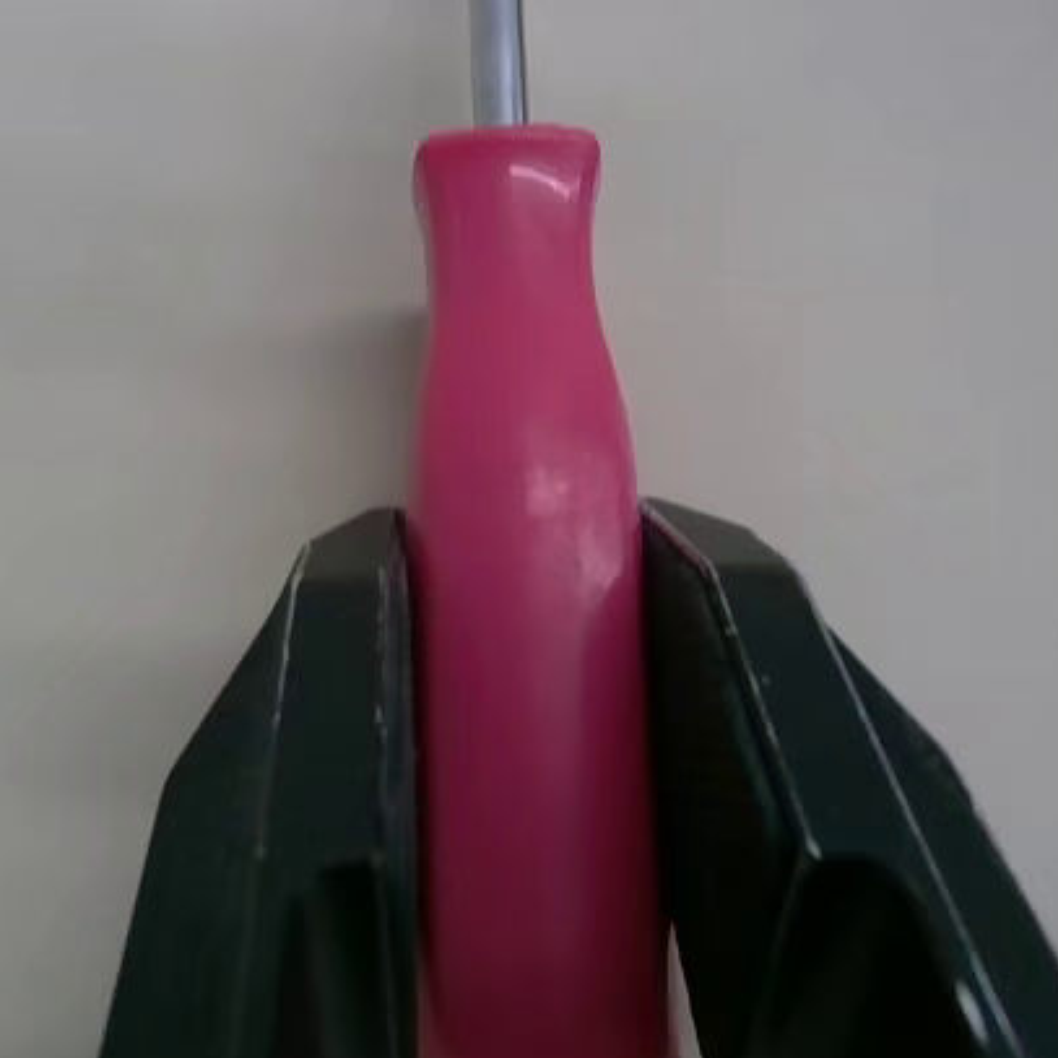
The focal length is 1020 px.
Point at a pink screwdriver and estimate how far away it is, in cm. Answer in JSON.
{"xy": [549, 1030], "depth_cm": 7.1}
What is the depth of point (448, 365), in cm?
9.3
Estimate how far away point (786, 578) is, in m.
0.07
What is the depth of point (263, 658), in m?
0.07
